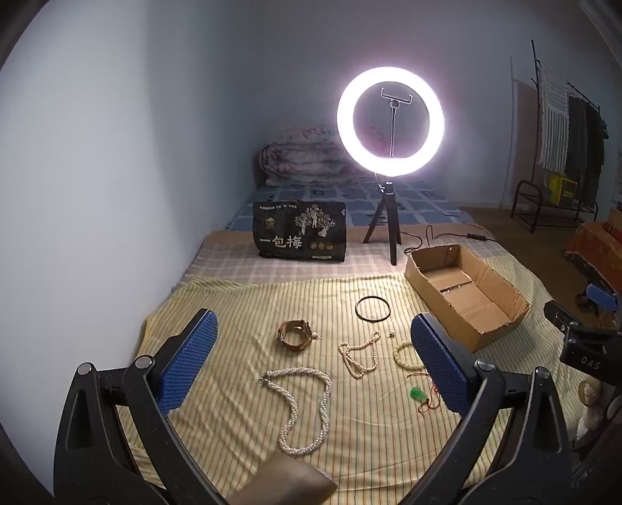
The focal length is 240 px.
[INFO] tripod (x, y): column 390, row 217
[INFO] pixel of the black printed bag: column 299, row 232
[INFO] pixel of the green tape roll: Can't see any green tape roll.
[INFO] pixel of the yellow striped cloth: column 233, row 310
